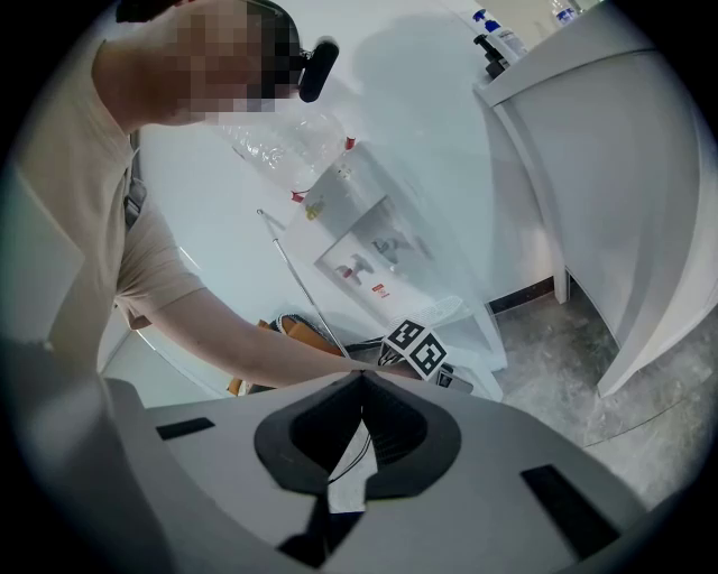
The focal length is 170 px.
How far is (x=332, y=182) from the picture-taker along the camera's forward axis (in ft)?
0.876

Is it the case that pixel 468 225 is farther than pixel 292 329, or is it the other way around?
pixel 292 329

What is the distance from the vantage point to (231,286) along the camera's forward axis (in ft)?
4.258

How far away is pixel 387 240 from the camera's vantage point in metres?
0.334

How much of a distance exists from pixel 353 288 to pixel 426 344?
0.829ft

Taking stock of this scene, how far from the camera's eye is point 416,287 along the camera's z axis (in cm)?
40.7

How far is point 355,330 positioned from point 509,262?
936 mm

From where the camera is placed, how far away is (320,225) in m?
0.333

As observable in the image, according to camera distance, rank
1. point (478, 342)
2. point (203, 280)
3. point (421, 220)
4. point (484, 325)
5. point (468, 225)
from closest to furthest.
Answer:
1. point (421, 220)
2. point (484, 325)
3. point (468, 225)
4. point (478, 342)
5. point (203, 280)

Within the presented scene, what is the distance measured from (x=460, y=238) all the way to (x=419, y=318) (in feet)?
1.096

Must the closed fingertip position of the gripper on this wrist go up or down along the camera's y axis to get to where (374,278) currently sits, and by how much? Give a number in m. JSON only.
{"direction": "up", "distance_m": 0.077}

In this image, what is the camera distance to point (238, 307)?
156.6cm

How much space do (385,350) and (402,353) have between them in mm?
58

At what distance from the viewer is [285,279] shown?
3.199 ft

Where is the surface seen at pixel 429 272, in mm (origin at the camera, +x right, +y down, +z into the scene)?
(149, -34, 364)

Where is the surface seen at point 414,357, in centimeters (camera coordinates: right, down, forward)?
(7.8, 10.4, 23.9)

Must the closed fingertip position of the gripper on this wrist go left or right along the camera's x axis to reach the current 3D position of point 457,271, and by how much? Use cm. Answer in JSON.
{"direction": "right", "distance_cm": 20.4}

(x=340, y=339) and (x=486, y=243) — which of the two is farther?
(x=340, y=339)

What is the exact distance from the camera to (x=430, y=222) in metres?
0.283

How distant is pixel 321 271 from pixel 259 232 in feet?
2.012

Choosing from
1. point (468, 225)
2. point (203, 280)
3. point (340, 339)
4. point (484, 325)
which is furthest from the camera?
point (203, 280)

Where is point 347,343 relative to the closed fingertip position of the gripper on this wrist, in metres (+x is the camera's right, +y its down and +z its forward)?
(-0.112, 0.386, 1.193)

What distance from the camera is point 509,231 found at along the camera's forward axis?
452 mm

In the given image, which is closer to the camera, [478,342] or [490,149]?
[490,149]

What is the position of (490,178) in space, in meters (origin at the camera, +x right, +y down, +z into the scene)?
(0.379, -0.323, 0.379)

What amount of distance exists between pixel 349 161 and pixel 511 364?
0.819m

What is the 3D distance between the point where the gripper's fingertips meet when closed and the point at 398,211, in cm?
26.7
